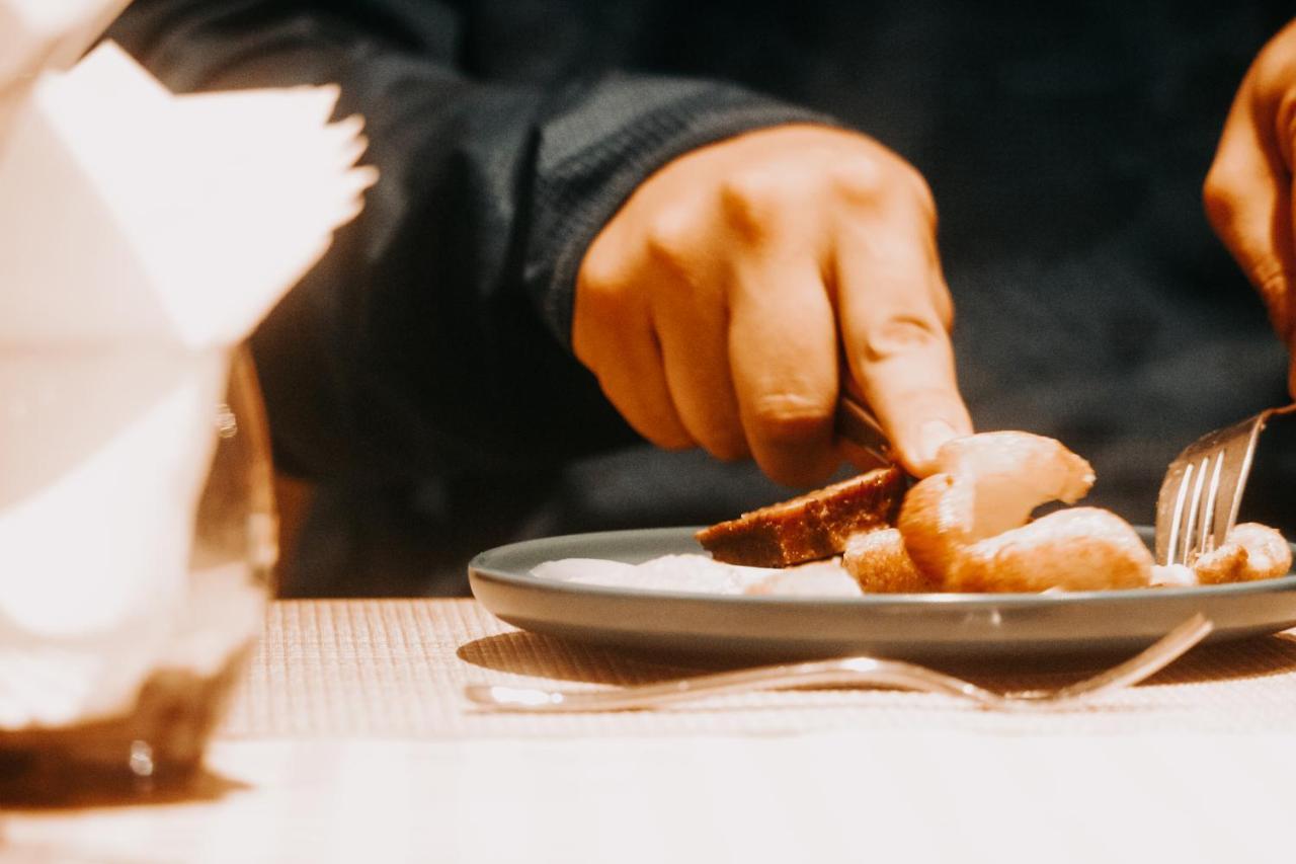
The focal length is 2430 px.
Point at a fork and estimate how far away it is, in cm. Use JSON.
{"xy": [842, 675], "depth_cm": 55.1}
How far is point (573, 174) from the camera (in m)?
0.934
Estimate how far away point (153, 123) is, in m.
0.472
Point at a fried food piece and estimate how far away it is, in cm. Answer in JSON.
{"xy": [999, 509], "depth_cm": 64.3}
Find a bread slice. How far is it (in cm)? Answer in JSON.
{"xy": [808, 522], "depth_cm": 68.0}
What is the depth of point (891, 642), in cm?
56.4
